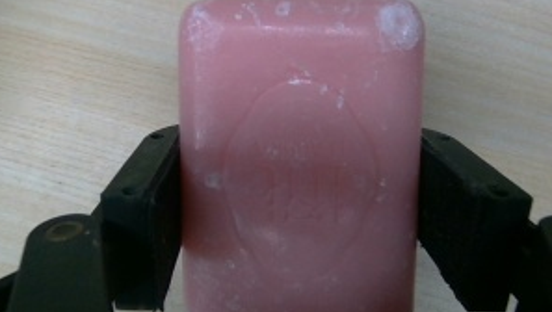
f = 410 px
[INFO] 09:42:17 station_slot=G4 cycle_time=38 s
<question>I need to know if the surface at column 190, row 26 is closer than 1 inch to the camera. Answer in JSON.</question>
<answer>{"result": false}</answer>
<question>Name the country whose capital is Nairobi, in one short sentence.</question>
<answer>Nairobi is the capital of Kenya.</answer>
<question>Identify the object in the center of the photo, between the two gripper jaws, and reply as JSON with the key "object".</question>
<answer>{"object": "bar of soap"}</answer>
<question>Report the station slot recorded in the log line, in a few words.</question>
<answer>Station slot G4</answer>
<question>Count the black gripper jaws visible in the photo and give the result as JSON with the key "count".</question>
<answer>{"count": 2}</answer>
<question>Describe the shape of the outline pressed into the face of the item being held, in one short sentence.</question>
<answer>The outline is an oval.</answer>
